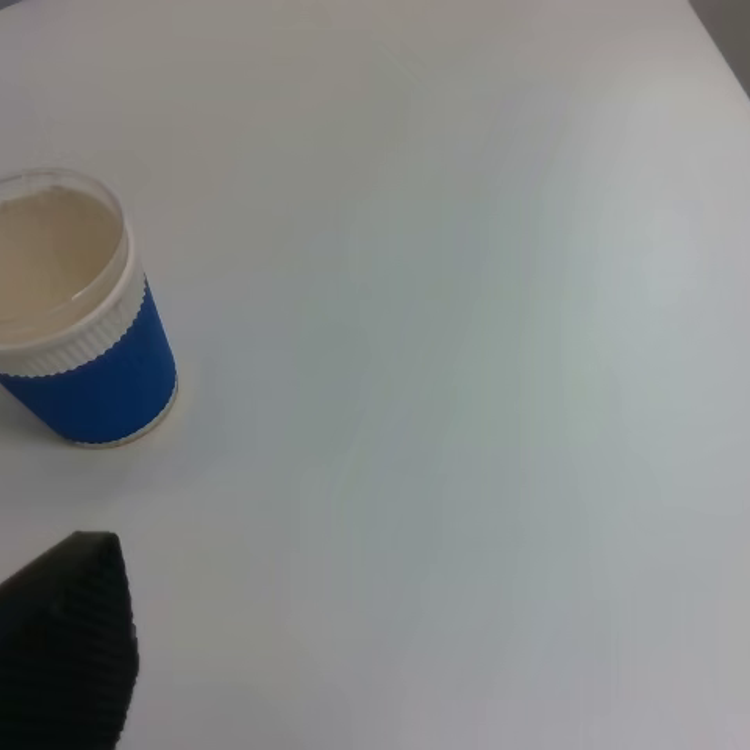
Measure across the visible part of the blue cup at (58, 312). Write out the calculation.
Real span ≈ 11.3 cm
Edges: (13, 176), (102, 444)
Apparent span = √((102 − 13)² + (444 − 176)²) = 282 px
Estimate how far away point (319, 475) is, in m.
0.398
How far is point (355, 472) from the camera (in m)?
0.398
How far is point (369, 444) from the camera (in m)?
0.406
